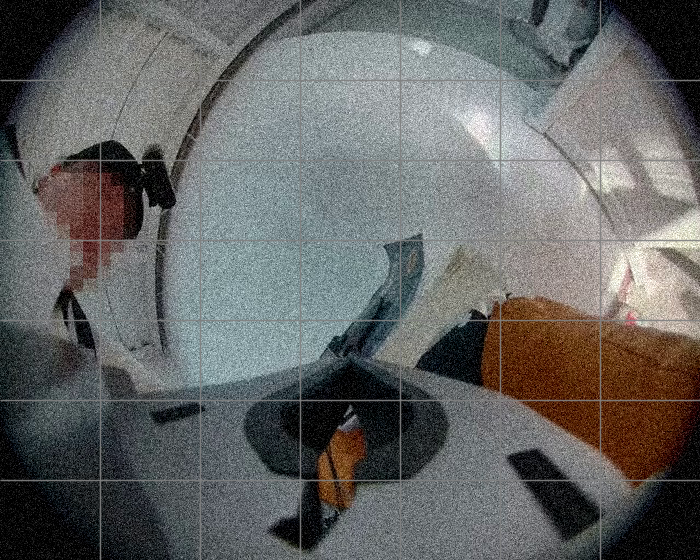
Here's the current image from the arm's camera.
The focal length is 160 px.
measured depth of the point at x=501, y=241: 31cm
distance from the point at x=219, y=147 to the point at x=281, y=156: 41cm
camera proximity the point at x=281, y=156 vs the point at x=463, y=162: the point at x=463, y=162
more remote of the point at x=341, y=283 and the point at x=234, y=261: the point at x=234, y=261
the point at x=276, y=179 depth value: 46cm
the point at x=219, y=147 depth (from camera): 50cm
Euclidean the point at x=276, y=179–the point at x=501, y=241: 66cm
